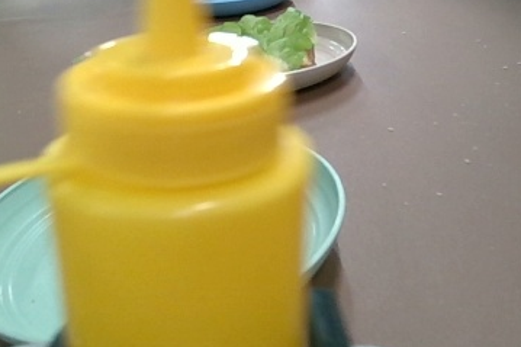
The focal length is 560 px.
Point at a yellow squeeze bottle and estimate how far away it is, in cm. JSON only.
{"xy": [179, 199], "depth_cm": 9.0}
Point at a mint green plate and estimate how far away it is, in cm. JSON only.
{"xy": [5, 269], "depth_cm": 28.0}
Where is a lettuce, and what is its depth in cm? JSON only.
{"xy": [288, 37], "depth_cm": 54.6}
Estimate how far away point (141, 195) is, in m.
0.090
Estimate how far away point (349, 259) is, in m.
0.282
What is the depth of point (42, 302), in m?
0.258
